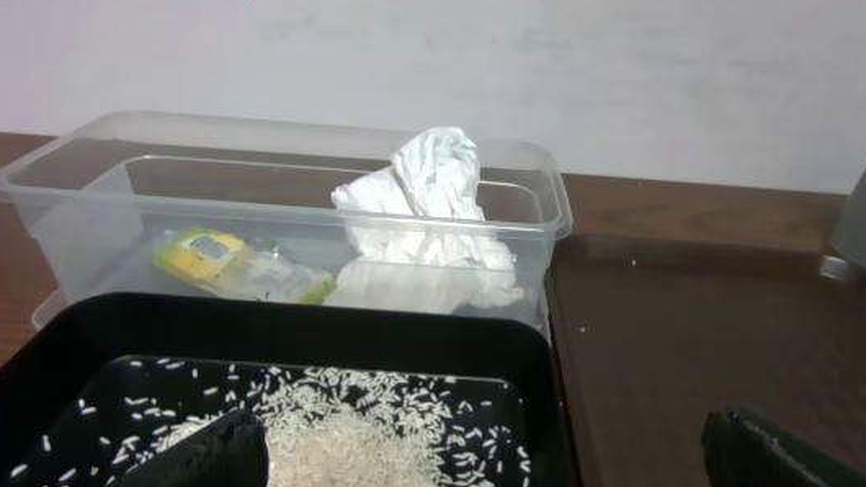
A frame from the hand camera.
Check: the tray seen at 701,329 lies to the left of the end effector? no
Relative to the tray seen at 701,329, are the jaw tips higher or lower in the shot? lower
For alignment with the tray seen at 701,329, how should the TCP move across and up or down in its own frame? 16.3 cm to the right / 15.6 cm down
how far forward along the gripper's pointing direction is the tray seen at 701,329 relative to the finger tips 25.7 cm
